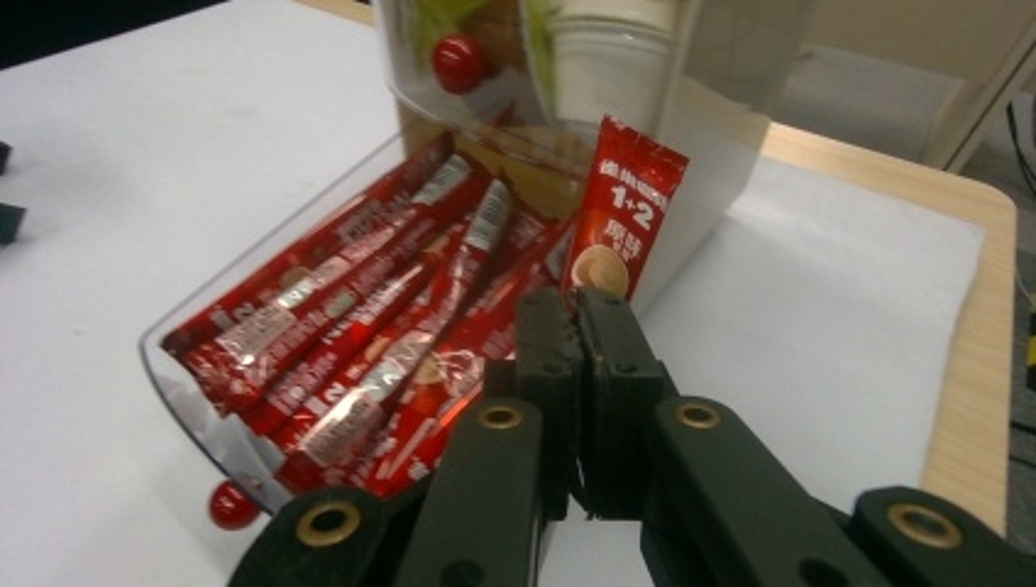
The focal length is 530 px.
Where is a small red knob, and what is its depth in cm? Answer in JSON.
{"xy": [458, 59], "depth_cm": 15.8}
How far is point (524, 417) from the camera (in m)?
0.071
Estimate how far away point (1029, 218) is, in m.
1.353
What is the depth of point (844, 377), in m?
0.252
